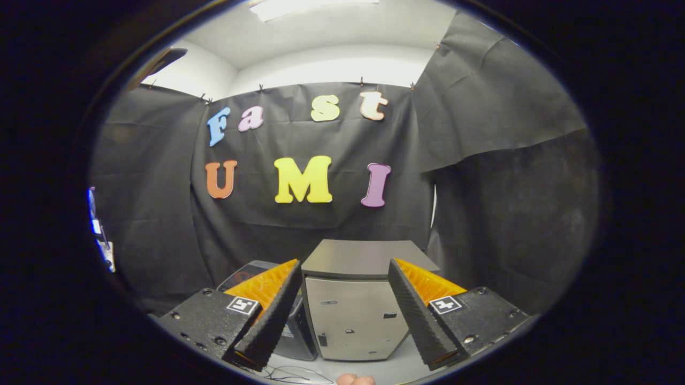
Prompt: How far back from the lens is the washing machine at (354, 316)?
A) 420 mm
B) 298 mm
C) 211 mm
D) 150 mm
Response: B

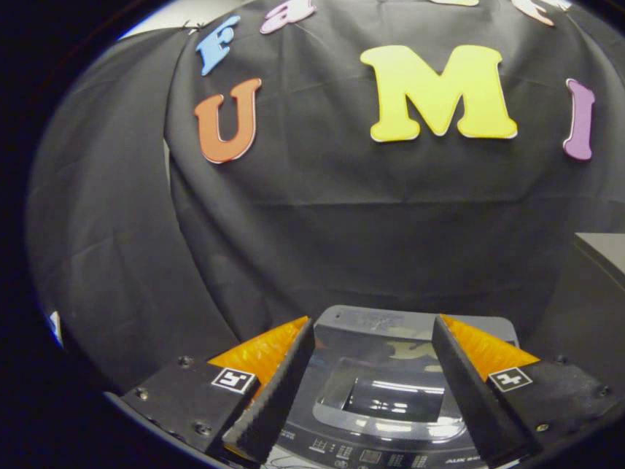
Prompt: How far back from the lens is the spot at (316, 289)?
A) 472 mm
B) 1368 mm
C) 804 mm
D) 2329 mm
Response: C

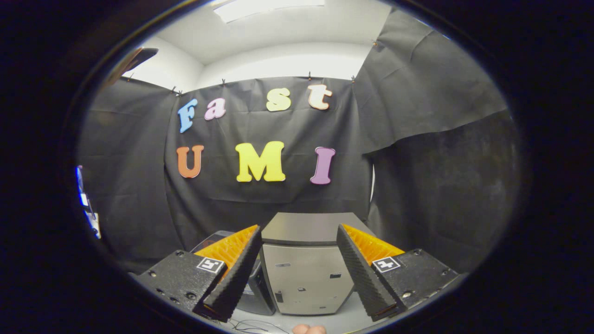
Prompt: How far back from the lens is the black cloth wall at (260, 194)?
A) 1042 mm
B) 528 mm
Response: A

